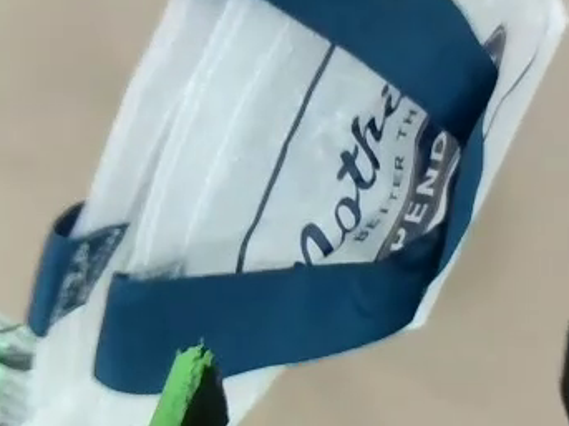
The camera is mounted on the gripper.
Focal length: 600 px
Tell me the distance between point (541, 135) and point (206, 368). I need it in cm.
Roughly 32.4 centimeters.
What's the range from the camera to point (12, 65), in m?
Maybe 0.468 meters.
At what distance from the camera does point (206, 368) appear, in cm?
13.1 centimeters or so.
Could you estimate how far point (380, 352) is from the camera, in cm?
I'd estimate 44.6 centimeters.
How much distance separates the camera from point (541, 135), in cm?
It's 37.9 centimeters away.
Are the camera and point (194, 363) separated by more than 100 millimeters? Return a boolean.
True
